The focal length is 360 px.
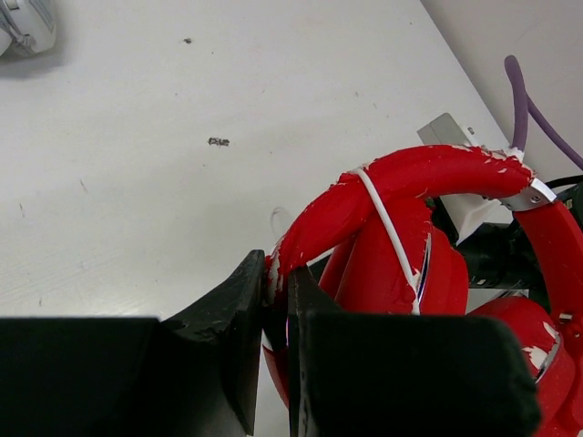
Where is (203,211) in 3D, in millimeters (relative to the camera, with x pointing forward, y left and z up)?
(451, 111, 13)

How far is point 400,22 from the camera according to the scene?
707 mm

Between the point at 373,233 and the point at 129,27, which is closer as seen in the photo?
the point at 373,233

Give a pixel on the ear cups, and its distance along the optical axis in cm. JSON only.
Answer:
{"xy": [398, 276], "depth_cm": 11.7}

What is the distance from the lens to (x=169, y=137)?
1.527 ft

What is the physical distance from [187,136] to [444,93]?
50.3 cm

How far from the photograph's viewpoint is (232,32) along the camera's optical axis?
55.4 cm

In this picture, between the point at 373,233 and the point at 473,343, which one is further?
the point at 373,233

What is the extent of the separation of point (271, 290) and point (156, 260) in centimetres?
33.0

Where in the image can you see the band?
[387, 223]

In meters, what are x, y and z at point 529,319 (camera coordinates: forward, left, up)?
(0.151, -0.102, -0.042)

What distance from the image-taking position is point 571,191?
0.743 feet

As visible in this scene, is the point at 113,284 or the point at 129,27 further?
the point at 129,27

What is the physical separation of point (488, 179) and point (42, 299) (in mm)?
413

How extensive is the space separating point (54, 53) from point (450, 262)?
53.0 cm

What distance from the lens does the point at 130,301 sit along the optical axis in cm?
39.1

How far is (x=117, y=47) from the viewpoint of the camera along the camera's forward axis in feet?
1.57

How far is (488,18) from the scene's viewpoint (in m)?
0.68

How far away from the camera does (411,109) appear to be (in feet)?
2.10
